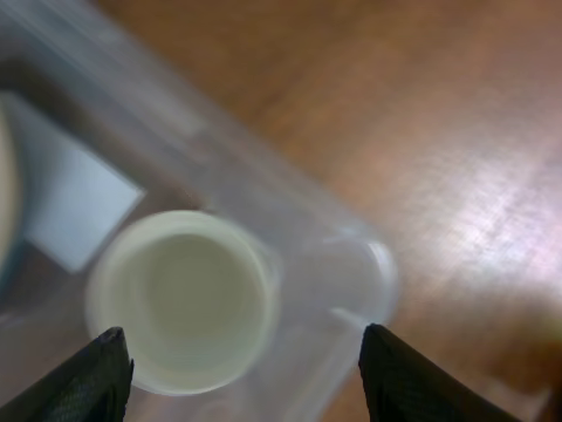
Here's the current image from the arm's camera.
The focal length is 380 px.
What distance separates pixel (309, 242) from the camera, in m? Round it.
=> About 0.29m
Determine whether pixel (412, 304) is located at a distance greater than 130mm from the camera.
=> Yes
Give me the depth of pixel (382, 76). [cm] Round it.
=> About 31cm
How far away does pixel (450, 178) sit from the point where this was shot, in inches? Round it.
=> About 12in
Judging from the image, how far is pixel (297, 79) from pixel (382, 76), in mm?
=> About 70mm
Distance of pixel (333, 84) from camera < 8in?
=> No
